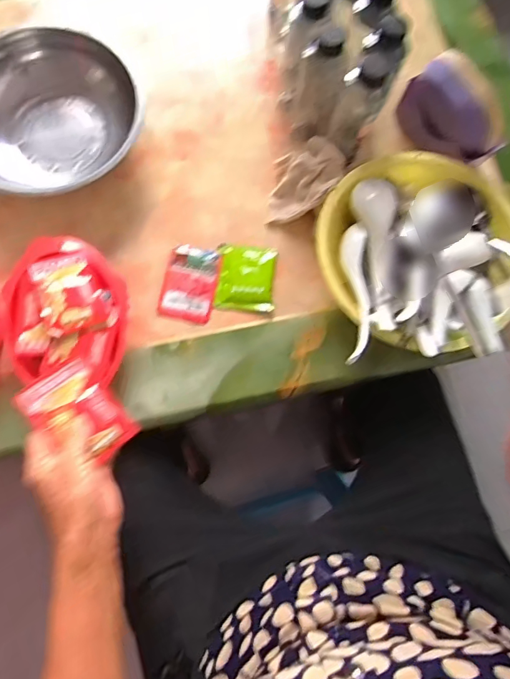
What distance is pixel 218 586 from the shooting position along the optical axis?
1.556 ft

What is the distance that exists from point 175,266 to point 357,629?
42.9cm

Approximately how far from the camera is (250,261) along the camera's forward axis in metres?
0.598

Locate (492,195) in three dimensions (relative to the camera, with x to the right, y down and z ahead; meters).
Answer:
(0.303, -0.188, 0.594)

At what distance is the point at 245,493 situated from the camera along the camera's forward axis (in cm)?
105.3

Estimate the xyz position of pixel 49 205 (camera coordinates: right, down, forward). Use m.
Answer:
(-0.291, -0.191, 0.603)

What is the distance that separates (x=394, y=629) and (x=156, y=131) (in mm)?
627

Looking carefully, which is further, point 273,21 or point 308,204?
point 273,21

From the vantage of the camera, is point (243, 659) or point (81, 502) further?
point (243, 659)

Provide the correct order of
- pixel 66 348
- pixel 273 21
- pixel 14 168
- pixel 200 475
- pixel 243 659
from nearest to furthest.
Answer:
1. pixel 243 659
2. pixel 66 348
3. pixel 14 168
4. pixel 273 21
5. pixel 200 475

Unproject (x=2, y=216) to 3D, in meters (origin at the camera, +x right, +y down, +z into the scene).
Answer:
(-0.352, -0.172, 0.587)

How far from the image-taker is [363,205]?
57.2 centimetres

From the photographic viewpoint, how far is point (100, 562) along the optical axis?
35.7 centimetres

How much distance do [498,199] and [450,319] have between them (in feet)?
0.597

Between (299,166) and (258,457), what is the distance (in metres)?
0.672

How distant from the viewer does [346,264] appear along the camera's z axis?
1.848 feet

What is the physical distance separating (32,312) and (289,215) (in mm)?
351

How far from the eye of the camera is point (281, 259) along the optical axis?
625 millimetres

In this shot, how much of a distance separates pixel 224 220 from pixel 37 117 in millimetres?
313

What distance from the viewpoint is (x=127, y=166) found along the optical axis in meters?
0.624

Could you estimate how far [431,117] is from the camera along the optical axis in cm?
60.4

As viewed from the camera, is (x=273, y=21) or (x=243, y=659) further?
(x=273, y=21)

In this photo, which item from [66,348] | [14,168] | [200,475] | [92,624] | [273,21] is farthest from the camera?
[200,475]
